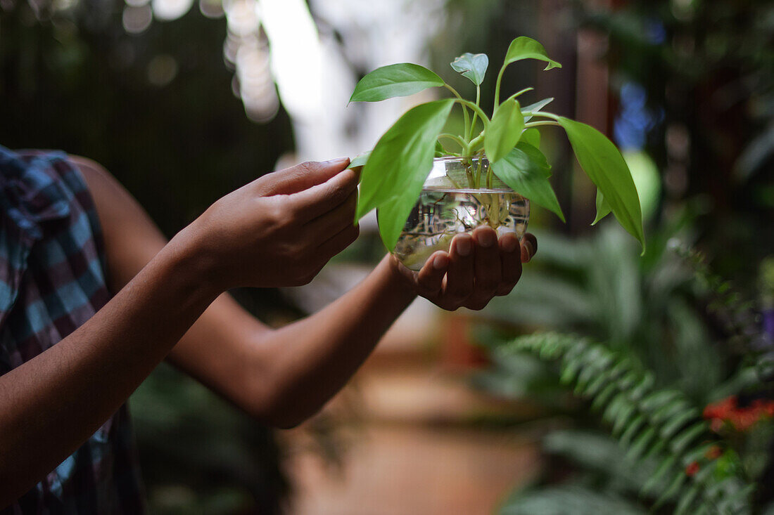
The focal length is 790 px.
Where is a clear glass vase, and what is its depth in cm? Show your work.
Position in the image: (459, 208)
Edge pixels: (392, 251), (507, 186)
Span in pixels = √((507 - 392)² + (251 - 186)²) = 132 px
Real span ≈ 10.9 cm
Distance = focal length × real span / span in pixels = 790 × 10.9 / 132 = 65.2 cm
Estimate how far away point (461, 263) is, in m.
0.632
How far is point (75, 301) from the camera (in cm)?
80.2
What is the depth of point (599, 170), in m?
0.620
